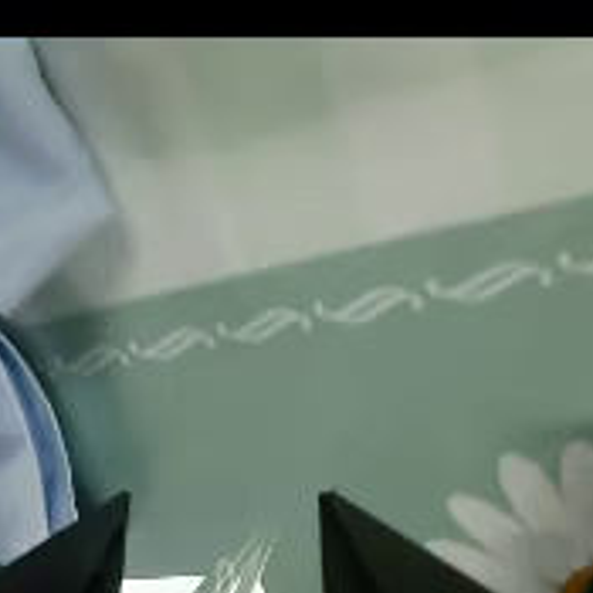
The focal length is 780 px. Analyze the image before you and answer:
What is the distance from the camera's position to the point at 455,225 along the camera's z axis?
22.8 centimetres

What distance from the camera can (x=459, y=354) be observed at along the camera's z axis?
0.778ft

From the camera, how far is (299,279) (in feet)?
0.812

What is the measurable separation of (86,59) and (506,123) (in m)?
0.130

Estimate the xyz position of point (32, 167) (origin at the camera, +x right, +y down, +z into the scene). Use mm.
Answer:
(-90, -44, 261)

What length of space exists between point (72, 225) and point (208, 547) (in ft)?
0.433

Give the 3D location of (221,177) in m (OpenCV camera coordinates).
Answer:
(-0.023, -0.037, 0.246)

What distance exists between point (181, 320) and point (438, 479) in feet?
0.329

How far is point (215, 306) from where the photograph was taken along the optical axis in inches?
10.24

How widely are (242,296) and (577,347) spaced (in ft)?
0.333

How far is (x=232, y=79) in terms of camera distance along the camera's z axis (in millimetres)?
240

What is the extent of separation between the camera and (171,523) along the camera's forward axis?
0.965 ft

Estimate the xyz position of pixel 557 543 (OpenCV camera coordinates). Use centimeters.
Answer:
(8.0, 7.6, 24.3)

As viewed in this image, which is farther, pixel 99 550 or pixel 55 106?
pixel 55 106

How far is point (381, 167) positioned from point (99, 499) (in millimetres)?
173

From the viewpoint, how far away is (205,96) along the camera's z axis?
0.791 feet

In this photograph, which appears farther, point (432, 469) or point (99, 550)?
point (432, 469)

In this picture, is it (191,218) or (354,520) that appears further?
(191,218)

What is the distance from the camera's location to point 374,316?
0.243 metres

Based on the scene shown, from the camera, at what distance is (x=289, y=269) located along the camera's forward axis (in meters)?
0.248

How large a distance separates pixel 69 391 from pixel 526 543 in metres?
0.171
